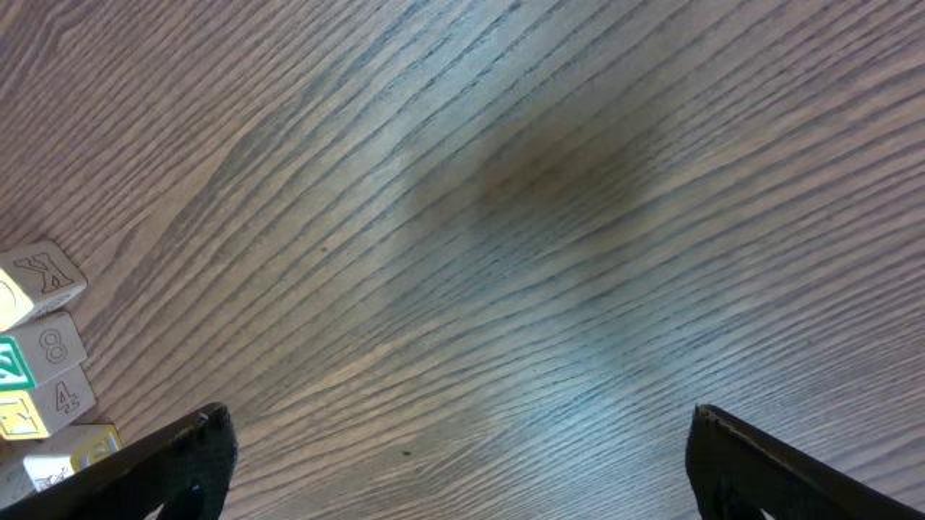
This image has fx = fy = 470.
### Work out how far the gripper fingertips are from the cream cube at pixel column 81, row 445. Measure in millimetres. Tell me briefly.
About 282 mm.

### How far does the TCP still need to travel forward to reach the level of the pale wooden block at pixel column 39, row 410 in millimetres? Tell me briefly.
117 mm.

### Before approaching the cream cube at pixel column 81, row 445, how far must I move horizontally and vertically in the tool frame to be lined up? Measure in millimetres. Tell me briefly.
Shift 215 mm left and 135 mm down.

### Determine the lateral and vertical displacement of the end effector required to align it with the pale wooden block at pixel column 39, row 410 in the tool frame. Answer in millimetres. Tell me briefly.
Move 223 mm left and 105 mm down.

